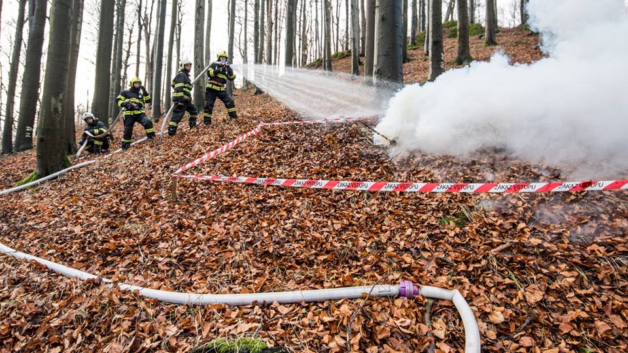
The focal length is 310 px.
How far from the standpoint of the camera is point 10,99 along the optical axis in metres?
14.1

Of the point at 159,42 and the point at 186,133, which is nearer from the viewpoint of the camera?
the point at 186,133

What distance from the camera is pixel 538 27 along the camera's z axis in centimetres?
589

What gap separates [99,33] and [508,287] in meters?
16.6

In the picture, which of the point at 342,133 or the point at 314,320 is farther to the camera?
the point at 342,133

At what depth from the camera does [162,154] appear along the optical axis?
8.41 m

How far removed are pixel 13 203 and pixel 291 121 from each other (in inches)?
266

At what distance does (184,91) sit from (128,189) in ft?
14.6

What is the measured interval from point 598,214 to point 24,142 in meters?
17.9

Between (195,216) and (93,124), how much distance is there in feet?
26.8

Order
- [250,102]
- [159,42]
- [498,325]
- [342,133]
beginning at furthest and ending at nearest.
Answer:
1. [250,102]
2. [159,42]
3. [342,133]
4. [498,325]

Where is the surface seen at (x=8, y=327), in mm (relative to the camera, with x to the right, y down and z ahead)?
(-3338, 1649, 3398)

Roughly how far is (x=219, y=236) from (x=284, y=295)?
178cm

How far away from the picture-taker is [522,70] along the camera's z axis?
17.8 ft

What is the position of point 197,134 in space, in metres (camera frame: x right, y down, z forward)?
(-3.56, -1.27, 9.48)

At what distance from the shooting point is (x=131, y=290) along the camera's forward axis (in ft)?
12.3

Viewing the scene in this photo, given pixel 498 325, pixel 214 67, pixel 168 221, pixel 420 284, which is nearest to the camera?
pixel 498 325

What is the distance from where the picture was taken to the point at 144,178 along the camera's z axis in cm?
711

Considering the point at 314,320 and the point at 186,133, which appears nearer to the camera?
the point at 314,320

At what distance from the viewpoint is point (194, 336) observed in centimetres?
315

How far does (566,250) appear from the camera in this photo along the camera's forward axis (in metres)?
3.54

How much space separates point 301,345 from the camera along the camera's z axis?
2936 millimetres

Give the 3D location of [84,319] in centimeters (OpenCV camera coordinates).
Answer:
(-254, 158, 344)
